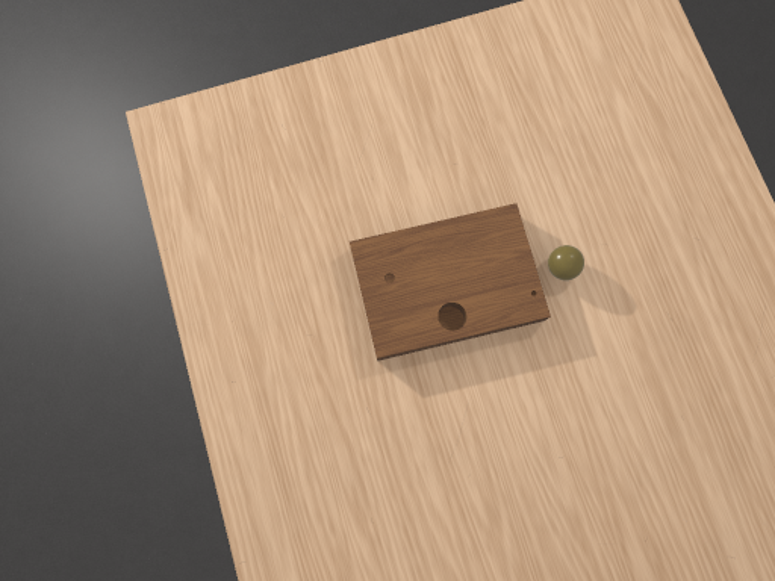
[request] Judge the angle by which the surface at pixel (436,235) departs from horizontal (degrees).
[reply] approximately 0°
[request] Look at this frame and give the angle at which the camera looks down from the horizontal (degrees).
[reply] approximately 78°
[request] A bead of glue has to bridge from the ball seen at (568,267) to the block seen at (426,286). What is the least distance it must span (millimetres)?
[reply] approximately 17 millimeters
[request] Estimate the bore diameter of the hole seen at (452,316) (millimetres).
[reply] approximately 32 millimeters
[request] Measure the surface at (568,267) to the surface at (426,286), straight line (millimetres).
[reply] approximately 157 millimeters
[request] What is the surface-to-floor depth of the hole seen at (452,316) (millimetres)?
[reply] approximately 25 millimeters
